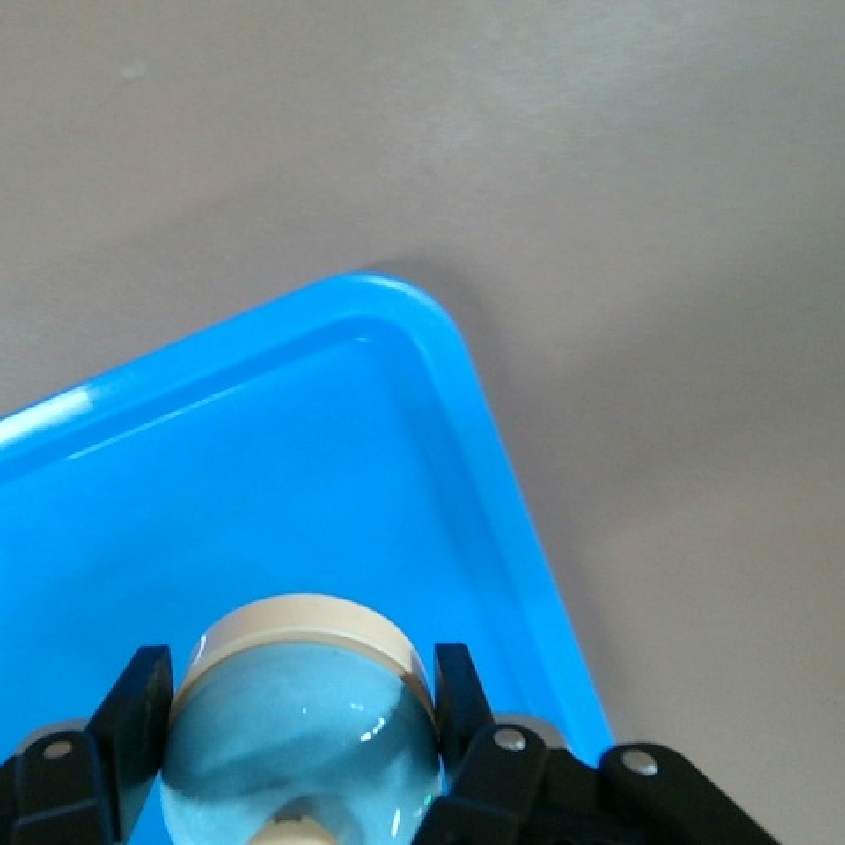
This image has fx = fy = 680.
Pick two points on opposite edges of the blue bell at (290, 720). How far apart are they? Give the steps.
Real size ~ 5.3 cm
Opposite edges: (169, 720), (433, 720)
Size in the image = 433 - 169 = 264 px
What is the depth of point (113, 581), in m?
0.277
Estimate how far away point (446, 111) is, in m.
0.240
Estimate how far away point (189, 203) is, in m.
0.248
